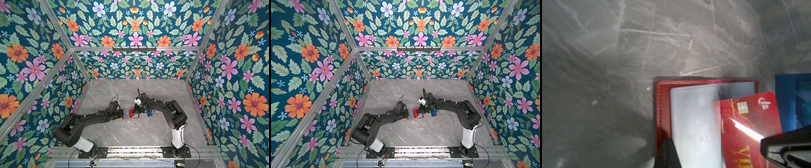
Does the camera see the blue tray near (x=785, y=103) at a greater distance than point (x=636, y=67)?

Yes.

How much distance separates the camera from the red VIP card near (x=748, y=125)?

Looks like 116 millimetres.

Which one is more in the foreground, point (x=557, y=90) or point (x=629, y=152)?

Point (x=557, y=90).

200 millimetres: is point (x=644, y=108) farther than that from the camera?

No.

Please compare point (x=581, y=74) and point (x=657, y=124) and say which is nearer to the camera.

The closer one is point (x=581, y=74).

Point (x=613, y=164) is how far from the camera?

77 millimetres.

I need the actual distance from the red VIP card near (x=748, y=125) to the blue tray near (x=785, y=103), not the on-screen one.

Roughly 143 millimetres in a straight line.

